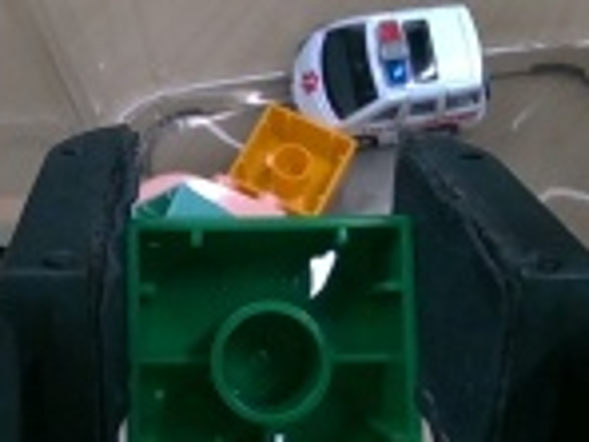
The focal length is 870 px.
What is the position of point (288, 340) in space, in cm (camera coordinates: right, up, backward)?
(-0.1, -1.2, -8.9)

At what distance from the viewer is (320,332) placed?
8.6cm

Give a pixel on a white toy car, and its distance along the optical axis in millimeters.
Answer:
(392, 69), 277 millimeters

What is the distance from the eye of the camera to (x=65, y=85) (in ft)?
0.879

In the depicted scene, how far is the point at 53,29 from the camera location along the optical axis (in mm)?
256

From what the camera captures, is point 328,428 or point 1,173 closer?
point 328,428

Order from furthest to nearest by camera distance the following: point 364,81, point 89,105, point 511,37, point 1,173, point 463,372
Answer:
1. point 511,37
2. point 89,105
3. point 364,81
4. point 1,173
5. point 463,372

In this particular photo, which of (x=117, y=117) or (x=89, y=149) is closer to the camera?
(x=89, y=149)

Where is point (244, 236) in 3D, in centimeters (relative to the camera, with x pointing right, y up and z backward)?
(-0.6, -0.2, -9.3)

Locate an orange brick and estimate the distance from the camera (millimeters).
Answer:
(296, 157), 285 millimeters

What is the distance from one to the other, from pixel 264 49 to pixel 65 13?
0.088 metres

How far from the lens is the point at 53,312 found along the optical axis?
0.248 feet

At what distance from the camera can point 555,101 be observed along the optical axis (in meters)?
0.326

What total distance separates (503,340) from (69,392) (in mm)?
39

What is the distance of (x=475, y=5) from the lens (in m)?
0.340

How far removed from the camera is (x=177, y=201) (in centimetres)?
26.0

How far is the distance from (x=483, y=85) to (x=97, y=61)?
13.1cm

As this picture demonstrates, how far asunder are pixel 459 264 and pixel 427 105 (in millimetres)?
200

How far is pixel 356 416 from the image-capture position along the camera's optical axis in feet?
0.299
